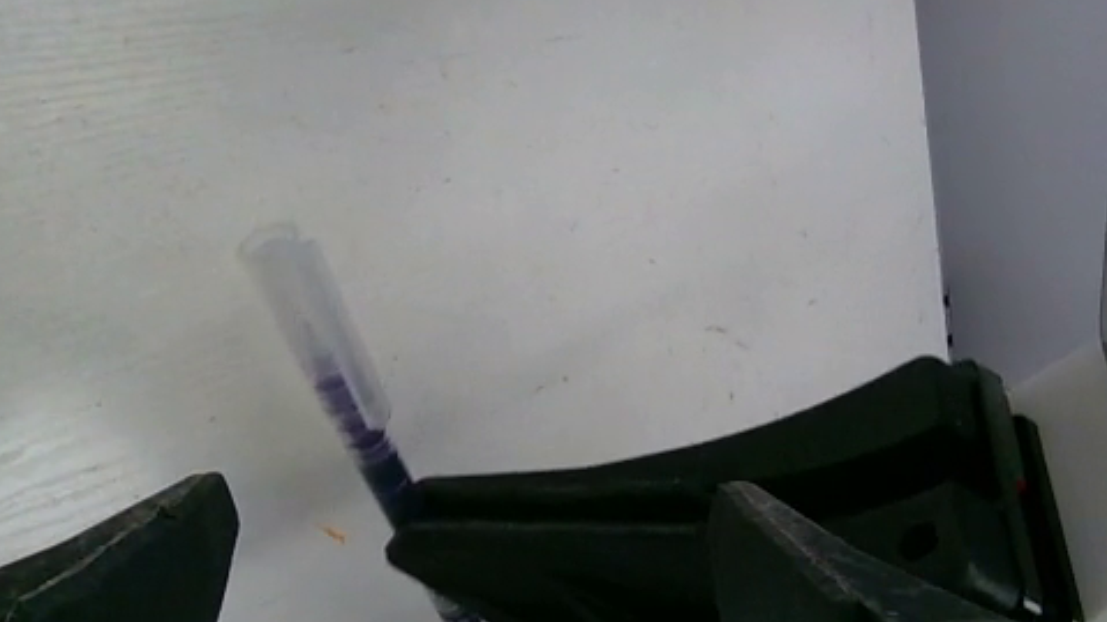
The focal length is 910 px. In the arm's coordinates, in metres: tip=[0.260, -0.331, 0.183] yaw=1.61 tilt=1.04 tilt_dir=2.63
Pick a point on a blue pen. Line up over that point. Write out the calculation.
Blue pen: at (290, 267)
Spot straight below the gripper: (121, 427)
Gap right in the image ≈ 0.054 m
Gap up in the image ≈ 0.051 m
Image right, in the arm's axes = (cos(yaw), sin(yaw)) = (cos(1.61), sin(1.61)) = (-0.039, 0.999)
Image up, in the arm's axes = (-sin(yaw), cos(yaw)) = (-0.999, -0.039)
Move = gap right · image right + gap up · image up = 0.054 · (-0.039, 0.999) + 0.051 · (-0.999, -0.039) = (-0.053, 0.052) m
New position = tip + move = (0.260, -0.331) + (-0.053, 0.052) = (0.207, -0.279) m
Length of the move = √((-0.053)² + 0.052²) = 0.074 m
Lined up to begin with (within 0.02 m)? 0.074 ≥ 0.02, so no
